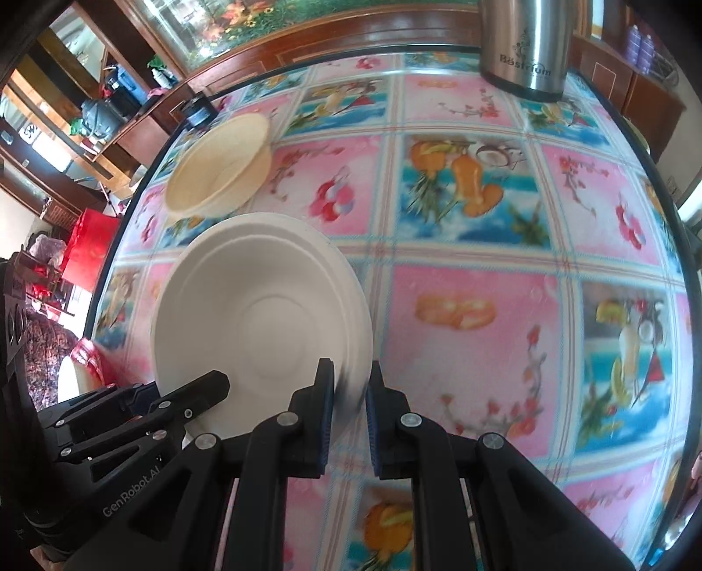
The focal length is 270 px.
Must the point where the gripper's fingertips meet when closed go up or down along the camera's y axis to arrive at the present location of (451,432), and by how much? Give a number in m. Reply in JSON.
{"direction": "down", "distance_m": 0.046}

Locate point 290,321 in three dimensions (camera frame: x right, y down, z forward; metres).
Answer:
(-0.034, 0.014, 0.157)

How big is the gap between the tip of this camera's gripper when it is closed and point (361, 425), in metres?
0.053

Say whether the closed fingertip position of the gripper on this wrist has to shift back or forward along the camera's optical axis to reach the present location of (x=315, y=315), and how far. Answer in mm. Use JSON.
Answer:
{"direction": "forward", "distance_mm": 21}

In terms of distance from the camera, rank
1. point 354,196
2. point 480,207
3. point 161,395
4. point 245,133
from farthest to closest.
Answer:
point 245,133 > point 354,196 > point 480,207 > point 161,395

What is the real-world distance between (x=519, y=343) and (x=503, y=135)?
0.202m

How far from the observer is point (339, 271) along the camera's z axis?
11.3 centimetres

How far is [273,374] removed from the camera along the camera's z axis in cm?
15.6

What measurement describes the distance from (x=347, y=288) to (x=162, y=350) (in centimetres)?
11.9

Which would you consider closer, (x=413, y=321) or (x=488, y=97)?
(x=413, y=321)

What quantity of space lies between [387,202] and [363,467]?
0.194m

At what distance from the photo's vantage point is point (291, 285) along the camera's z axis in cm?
15.2

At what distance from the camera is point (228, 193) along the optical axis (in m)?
0.207

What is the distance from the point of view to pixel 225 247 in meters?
0.138

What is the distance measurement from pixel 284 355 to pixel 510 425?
0.148 meters

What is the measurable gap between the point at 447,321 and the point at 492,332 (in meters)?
0.032

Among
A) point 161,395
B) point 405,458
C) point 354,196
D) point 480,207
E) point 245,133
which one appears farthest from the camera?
point 245,133

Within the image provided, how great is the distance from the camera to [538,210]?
17.0cm

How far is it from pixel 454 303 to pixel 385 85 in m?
0.298

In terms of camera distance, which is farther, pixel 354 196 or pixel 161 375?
pixel 354 196

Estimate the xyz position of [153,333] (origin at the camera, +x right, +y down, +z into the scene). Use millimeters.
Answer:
(-117, 21, 131)

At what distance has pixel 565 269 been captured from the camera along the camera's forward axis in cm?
15.0

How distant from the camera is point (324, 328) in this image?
14.8cm

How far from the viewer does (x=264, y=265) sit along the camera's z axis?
0.482 feet

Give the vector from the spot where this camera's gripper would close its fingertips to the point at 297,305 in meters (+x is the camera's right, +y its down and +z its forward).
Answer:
(-0.031, -0.032, 0.027)

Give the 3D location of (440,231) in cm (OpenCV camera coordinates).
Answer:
(6.7, -4.8, 18.6)

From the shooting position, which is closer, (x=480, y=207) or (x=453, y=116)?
(x=480, y=207)
